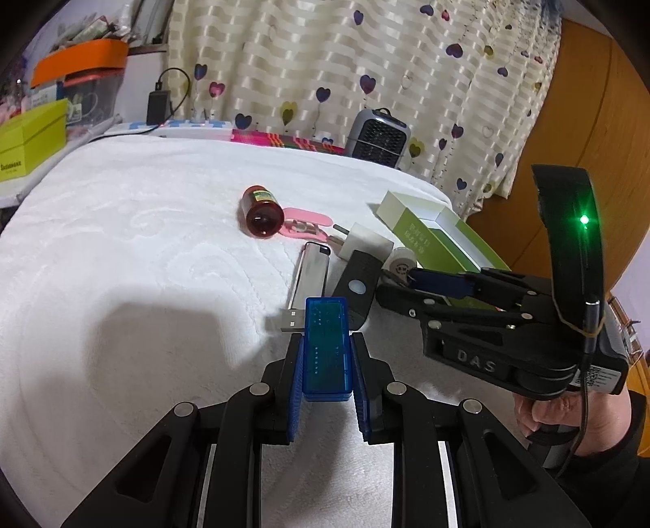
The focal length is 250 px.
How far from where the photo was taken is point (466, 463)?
0.148 ft

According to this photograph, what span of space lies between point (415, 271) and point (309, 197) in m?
0.154

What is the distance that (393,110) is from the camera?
67.1 cm

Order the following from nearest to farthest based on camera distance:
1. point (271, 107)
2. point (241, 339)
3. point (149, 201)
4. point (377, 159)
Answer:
point (241, 339)
point (149, 201)
point (377, 159)
point (271, 107)

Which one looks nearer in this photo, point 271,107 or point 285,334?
point 285,334

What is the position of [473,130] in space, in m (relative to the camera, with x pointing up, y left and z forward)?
(0.574, -0.592, 0.739)

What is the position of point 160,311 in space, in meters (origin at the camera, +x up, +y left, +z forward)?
(-0.022, 0.098, 0.125)

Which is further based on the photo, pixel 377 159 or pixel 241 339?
pixel 377 159

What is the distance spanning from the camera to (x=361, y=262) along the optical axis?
0.191 meters

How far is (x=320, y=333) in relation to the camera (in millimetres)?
115

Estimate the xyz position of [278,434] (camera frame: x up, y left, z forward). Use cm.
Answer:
(-4.7, 1.4, 6.3)

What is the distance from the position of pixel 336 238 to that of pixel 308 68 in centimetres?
57.9

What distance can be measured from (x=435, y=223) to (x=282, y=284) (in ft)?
0.990

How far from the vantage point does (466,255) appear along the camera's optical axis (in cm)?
33.4

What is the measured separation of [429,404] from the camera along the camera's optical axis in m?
0.066

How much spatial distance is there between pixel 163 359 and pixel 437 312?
0.153 m

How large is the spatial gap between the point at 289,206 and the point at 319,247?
0.077m

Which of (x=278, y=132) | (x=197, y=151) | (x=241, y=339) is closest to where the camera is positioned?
(x=241, y=339)

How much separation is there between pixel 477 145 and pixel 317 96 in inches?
26.35

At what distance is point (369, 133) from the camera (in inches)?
16.43

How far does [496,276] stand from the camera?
0.168 m

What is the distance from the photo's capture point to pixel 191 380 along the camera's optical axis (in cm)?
10.7

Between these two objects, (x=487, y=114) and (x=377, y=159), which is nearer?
(x=377, y=159)
